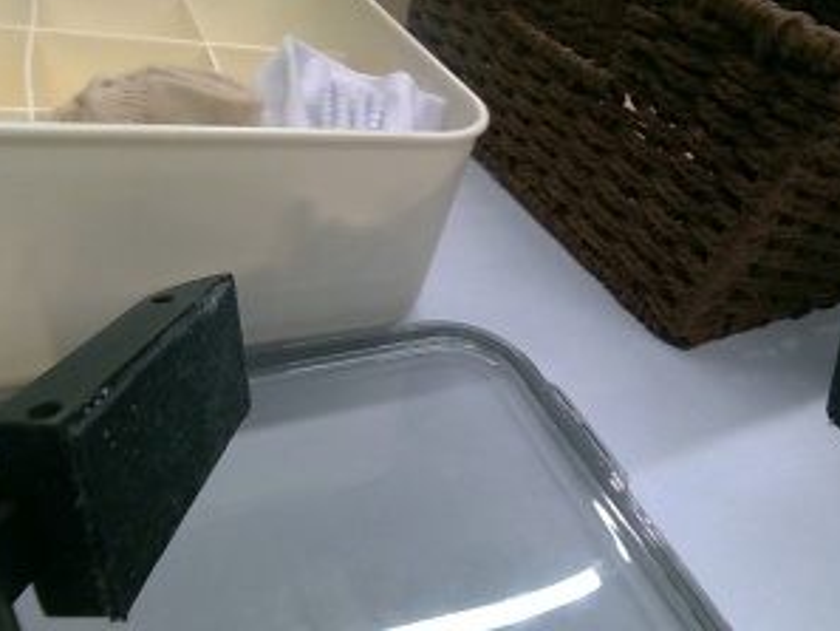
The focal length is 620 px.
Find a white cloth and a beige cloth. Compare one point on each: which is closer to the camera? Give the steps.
White cloth: pixel (318, 97), depth: about 19.5 cm
Beige cloth: pixel (156, 94), depth: about 14.7 cm
Compare the depths: 14.7 < 19.5
Answer: beige cloth
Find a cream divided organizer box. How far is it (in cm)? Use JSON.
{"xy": [49, 219], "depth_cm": 13.0}
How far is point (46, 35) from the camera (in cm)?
21.4
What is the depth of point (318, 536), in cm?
14.7
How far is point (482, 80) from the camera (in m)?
0.321
